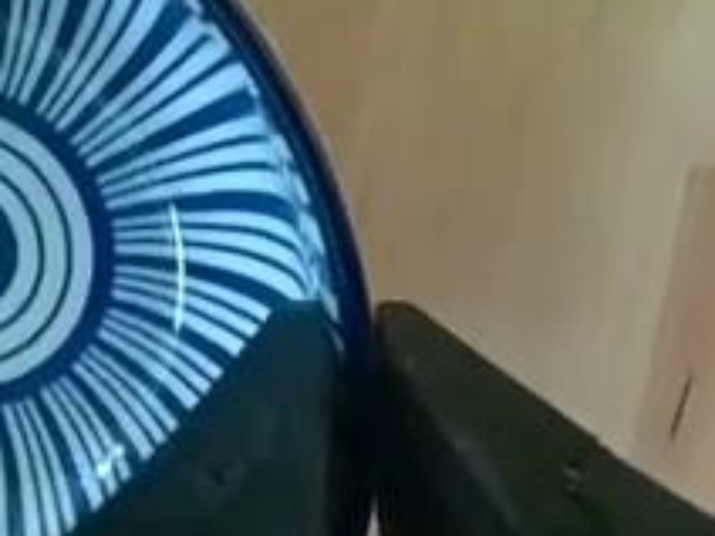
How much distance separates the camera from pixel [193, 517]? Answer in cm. Roughly 6.5 centimetres.
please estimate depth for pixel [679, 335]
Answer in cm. The camera is 15.6 centimetres from pixel [679, 335].
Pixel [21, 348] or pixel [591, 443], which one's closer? Pixel [591, 443] is closest.
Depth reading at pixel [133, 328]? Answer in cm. Roughly 13.7 centimetres from the viewpoint.
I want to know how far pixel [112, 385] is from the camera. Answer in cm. Roughly 13.9 centimetres from the viewpoint.
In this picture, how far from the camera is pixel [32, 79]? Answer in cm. Approximately 12.9 centimetres.
